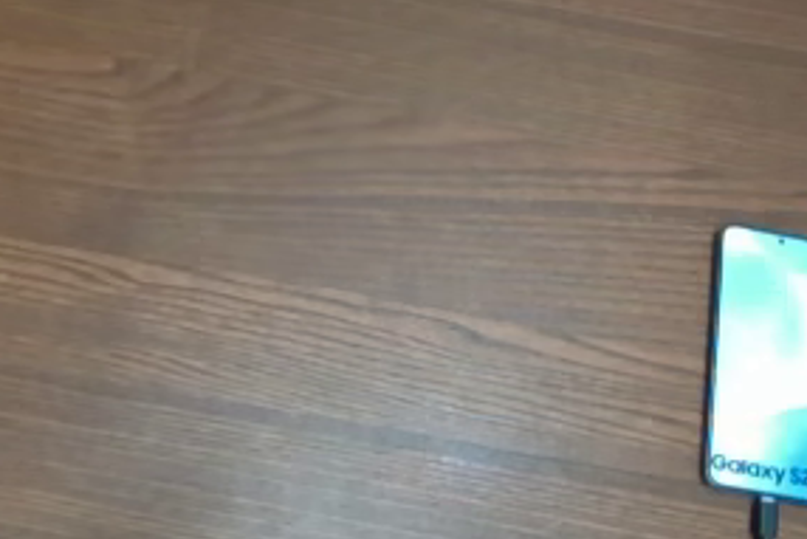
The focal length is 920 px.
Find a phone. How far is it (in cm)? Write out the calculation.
Pixel: (777, 283)
Endpoints: (772, 494), (776, 232)
Span in pixels = sqrt((776 - 772)**2 + (494 - 232)**2) = 262 px
Real span ~ 15.7 cm
Distance = focal length * real span / span in pixels = 920 * 15.7 / 262 = 55.1 cm
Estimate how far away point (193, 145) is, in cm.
53.9
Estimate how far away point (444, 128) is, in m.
0.556
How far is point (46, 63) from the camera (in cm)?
54.4
